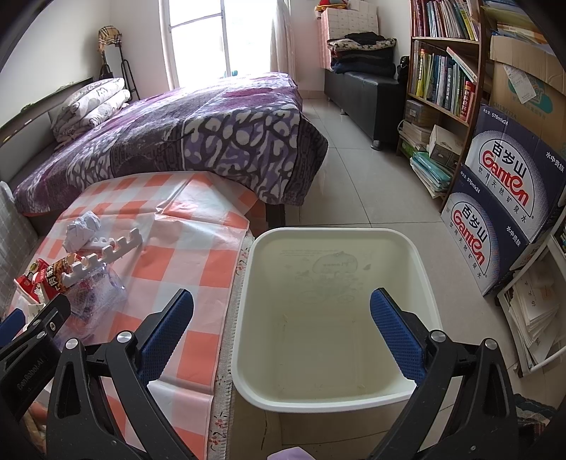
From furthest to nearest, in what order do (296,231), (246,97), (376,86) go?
(376,86) > (246,97) > (296,231)

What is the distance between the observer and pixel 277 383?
0.35 m

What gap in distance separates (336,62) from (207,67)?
1566mm

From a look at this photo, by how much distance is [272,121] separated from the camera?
0.44 metres

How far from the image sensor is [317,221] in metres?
0.70

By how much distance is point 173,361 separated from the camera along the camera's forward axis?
0.17m

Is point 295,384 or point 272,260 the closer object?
point 272,260

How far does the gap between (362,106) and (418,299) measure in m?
1.20

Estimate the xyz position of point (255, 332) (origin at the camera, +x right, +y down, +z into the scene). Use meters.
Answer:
(-0.034, 0.128, 0.254)

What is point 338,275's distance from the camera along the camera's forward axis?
0.35 metres

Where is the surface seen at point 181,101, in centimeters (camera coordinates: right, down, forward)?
(-40.5, -51.7, 68.8)

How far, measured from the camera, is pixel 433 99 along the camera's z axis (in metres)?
0.66

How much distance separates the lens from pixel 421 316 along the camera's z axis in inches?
8.48

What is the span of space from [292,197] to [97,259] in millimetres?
445

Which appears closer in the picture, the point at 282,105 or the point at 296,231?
the point at 296,231

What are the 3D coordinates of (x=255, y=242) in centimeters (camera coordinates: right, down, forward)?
(-3.6, 1.5, 28.1)

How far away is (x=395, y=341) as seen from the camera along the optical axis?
3.01 inches

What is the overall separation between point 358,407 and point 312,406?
42 mm

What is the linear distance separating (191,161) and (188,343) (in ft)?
1.37

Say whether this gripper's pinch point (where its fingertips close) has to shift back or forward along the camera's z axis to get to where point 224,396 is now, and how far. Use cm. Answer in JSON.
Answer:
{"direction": "forward", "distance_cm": 2.5}

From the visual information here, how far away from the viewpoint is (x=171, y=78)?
6.217 ft

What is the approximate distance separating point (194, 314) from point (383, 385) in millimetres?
315

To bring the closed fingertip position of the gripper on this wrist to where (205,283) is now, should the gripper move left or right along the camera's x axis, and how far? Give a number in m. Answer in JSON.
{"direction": "left", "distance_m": 0.093}

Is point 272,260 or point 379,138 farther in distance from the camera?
point 379,138

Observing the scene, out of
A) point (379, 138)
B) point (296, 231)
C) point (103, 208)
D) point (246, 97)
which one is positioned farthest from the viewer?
point (379, 138)

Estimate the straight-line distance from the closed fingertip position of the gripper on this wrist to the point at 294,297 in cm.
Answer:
28.5

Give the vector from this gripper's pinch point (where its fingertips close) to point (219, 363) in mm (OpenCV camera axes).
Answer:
(-63, 92, 47)
